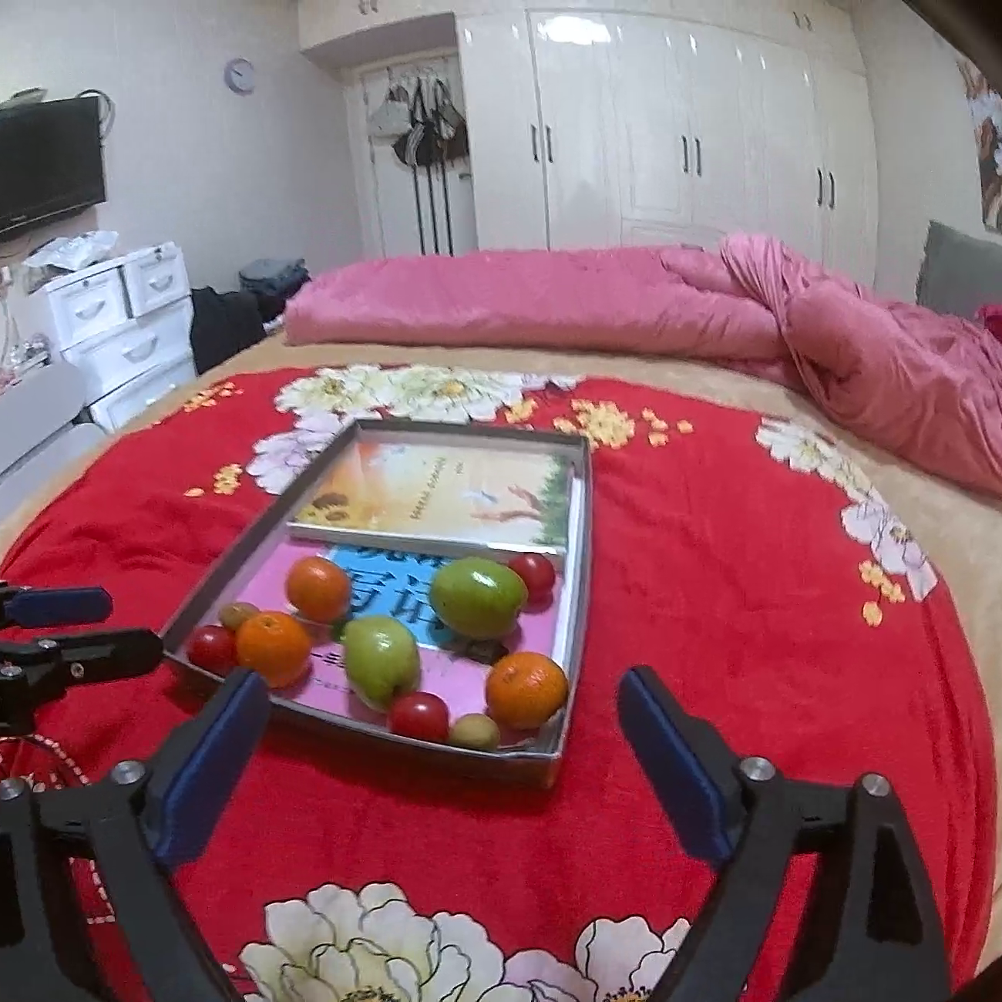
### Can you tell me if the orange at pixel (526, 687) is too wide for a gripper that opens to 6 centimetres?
no

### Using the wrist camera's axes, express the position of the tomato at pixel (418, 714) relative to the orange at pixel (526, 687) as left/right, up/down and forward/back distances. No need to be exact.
left 5 centimetres / down 1 centimetre / back 0 centimetres

